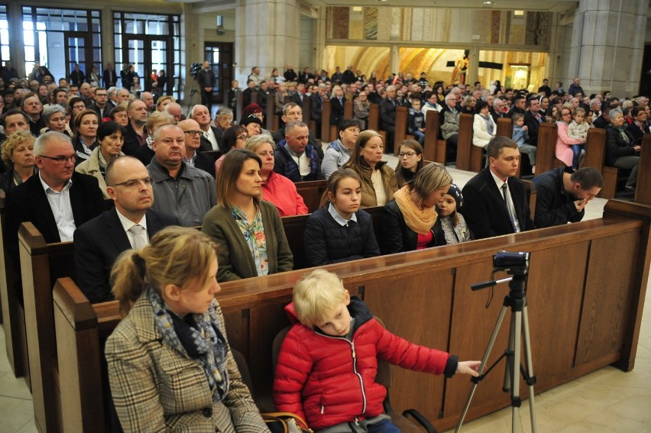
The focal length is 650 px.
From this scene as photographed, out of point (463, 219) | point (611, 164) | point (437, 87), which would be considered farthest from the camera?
point (437, 87)

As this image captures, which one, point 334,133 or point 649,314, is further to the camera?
point 334,133

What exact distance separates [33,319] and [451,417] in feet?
6.42

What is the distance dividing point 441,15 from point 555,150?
14.7 metres

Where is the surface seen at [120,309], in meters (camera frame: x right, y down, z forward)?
(-0.60, 0.27, 1.88)

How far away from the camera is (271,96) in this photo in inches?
545

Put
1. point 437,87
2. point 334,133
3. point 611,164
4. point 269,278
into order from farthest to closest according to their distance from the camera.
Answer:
1. point 437,87
2. point 334,133
3. point 611,164
4. point 269,278

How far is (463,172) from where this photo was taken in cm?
974

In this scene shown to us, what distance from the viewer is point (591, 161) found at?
28.0 ft

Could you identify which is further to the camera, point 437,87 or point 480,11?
point 480,11

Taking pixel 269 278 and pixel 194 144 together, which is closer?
pixel 269 278

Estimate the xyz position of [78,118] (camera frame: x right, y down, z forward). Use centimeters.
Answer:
(-202, -80, 529)

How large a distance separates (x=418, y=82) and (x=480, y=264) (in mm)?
15336

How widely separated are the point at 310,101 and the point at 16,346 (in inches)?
415

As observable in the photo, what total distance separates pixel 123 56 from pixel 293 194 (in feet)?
64.9

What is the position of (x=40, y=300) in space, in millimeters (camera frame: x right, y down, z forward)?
(-1220, 359, 2766)

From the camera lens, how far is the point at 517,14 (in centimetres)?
2175

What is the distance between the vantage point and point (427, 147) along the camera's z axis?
10.6 meters

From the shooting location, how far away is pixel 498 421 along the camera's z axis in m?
3.19

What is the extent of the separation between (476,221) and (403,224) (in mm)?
517

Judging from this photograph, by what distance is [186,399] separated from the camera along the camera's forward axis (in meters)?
1.80

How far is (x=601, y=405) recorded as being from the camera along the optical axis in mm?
3389

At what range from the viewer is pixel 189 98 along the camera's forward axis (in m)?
22.1
